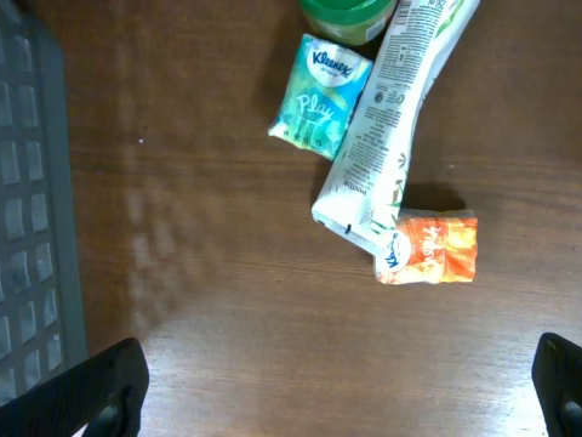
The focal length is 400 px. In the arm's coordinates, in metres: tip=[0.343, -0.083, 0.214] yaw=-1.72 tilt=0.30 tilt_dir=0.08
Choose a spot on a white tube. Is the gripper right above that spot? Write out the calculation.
White tube: at (357, 205)
Spot straight below the gripper: (360, 224)
Gap right in the picture ≈ -0.002 m
Gap up in the picture ≈ 0.014 m
Picture right, in the arm's axes = (cos(yaw), sin(yaw)) = (cos(-1.72), sin(-1.72)) = (-0.149, -0.989)
Picture up, in the arm's axes = (-sin(yaw), cos(yaw)) = (0.989, -0.149)
Move = gap right × picture right + gap up × picture up = -0.002 × (-0.149, -0.989) + 0.014 × (0.989, -0.149) = (0.014, 0.000) m
New position = tip + move = (0.343, -0.083) + (0.014, 0.000) = (0.357, -0.083) m
Length of the move = √(0.014² + 0.000²) = 0.014 m
Lined up (within 0.02 m)? 0.014 < 0.02, so yes
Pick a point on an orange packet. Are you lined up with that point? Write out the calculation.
Orange packet: at (429, 255)
Spot straight below the gripper: (360, 224)
Gap right in the picture ≈ 0.052 m
Gap up in the picture ≈ -0.024 m
Picture right, in the arm's axes = (cos(yaw), sin(yaw)) = (cos(-1.72), sin(-1.72)) = (-0.149, -0.989)
Picture up, in the arm's axes = (-sin(yaw), cos(yaw)) = (0.989, -0.149)
Move = gap right × picture right + gap up × picture up = 0.052 × (-0.149, -0.989) + (-0.024) × (0.989, -0.149) = (-0.031, -0.048) m
New position = tip + move = (0.343, -0.083) + (-0.031, -0.048) = (0.312, -0.131) m
Length of the move = √((-0.031)² + (-0.048)²) = 0.057 m
Lined up (within 0.02 m)? 0.057 ≥ 0.02, so no
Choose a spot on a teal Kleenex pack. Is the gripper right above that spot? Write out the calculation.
Teal Kleenex pack: at (330, 73)
Spot straight below the gripper: (360, 224)
Gap right in the picture ≈ -0.023 m
Gap up in the picture ≈ 0.104 m
Picture right, in the arm's axes = (cos(yaw), sin(yaw)) = (cos(-1.72), sin(-1.72)) = (-0.149, -0.989)
Picture up, in the arm's axes = (-sin(yaw), cos(yaw)) = (0.989, -0.149)
Move = gap right × picture right + gap up × picture up = -0.023 × (-0.149, -0.989) + 0.104 × (0.989, -0.149) = (0.106, 0.007) m
New position = tip + move = (0.343, -0.083) + (0.106, 0.007) = (0.449, -0.076) m
Length of the move = √(0.106² + 0.007²) = 0.106 m
Lined up (within 0.02 m)? 0.106 ≥ 0.02, so no
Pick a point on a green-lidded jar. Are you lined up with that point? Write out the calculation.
Green-lidded jar: at (348, 20)
Spot straight below the gripper: (360, 224)
Gap right in the picture ≈ -0.008 m
Gap up in the picture ≈ 0.125 m
Picture right, in the arm's axes = (cos(yaw), sin(yaw)) = (cos(-1.72), sin(-1.72)) = (-0.149, -0.989)
Picture up, in the arm's axes = (-sin(yaw), cos(yaw)) = (0.989, -0.149)
Move = gap right × picture right + gap up × picture up = -0.008 × (-0.149, -0.989) + 0.125 × (0.989, -0.149) = (0.125, -0.011) m
New position = tip + move = (0.343, -0.083) + (0.125, -0.011) = (0.468, -0.094) m
Length of the move = √(0.125² + (-0.011)²) = 0.125 m
Lined up (within 0.02 m)? 0.125 ≥ 0.02, so no
